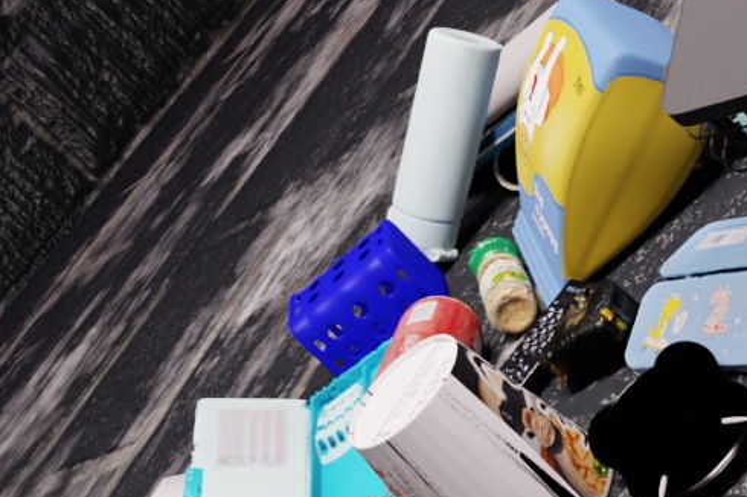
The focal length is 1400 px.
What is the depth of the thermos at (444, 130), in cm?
124.2
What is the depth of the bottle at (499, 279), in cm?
109.0
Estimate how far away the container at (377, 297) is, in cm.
121.1
